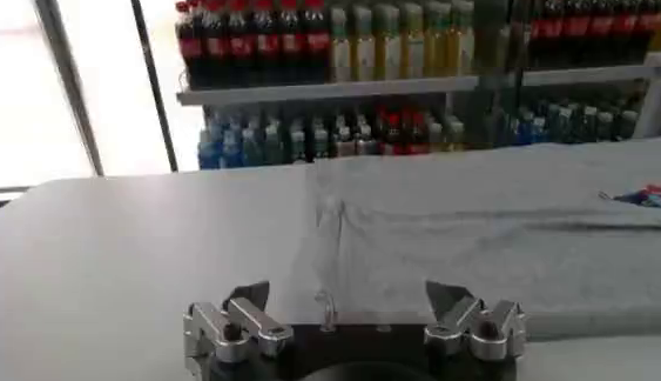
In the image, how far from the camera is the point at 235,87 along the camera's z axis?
112.7cm

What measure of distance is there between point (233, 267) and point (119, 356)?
92mm

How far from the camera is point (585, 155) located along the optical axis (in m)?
0.437

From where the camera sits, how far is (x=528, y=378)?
195mm

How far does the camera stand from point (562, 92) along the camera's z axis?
4.514 feet

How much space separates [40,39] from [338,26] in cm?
139.6

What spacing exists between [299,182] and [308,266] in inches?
5.54

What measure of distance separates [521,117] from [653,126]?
342 millimetres

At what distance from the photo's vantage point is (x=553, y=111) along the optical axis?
1.249 meters

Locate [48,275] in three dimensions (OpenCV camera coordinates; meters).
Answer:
(-0.211, 0.064, 0.284)

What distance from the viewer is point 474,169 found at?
41.9 centimetres

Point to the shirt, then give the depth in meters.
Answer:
(500, 244), 0.298 meters

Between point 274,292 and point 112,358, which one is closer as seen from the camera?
point 112,358

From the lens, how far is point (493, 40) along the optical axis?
1.070 meters

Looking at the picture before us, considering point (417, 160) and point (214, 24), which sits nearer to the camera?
point (417, 160)

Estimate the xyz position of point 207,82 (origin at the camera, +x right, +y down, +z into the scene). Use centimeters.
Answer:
(-36.3, -31.6, 113.5)

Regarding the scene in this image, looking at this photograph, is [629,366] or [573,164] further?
[573,164]

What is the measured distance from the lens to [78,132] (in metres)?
1.769
